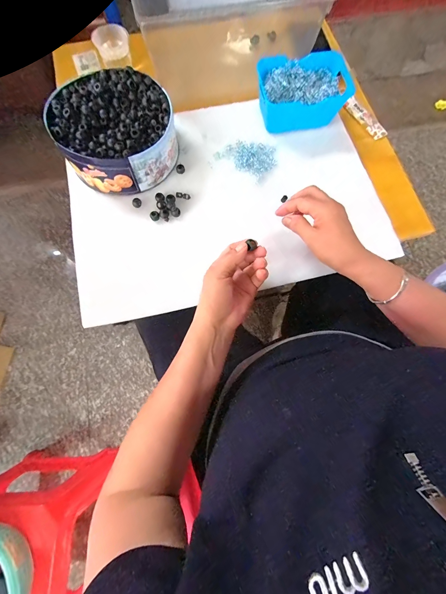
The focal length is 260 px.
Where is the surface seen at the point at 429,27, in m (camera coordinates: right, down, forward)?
(1.043, -1.364, 1.308)

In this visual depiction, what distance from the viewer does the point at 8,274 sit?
0.964 meters

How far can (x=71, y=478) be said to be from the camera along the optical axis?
0.639 m

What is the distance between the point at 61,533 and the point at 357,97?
106.2cm

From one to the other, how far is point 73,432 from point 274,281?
819 mm

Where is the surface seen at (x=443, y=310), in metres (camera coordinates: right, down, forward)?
(0.269, 0.016, 0.315)

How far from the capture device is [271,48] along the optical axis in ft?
1.888

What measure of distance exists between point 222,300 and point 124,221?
9.10 inches

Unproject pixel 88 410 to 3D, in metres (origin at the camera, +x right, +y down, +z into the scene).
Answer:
(-0.435, 0.367, 0.837)

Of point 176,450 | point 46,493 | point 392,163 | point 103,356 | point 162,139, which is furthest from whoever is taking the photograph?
point 103,356

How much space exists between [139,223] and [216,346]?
247 mm

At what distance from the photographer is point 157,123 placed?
420mm

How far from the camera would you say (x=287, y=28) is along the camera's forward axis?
0.549 m

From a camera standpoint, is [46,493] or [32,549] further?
[46,493]

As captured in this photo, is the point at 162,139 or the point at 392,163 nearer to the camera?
the point at 162,139

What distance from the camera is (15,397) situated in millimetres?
864

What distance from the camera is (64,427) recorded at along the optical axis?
32.37 inches

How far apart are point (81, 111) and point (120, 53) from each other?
19.9 cm

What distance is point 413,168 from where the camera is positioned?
1.082 metres

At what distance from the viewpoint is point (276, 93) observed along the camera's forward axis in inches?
17.65

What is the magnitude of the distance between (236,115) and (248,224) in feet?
0.752

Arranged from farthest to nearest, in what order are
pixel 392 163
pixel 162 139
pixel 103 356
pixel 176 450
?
pixel 103 356 > pixel 392 163 > pixel 162 139 > pixel 176 450

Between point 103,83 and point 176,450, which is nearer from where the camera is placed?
point 176,450
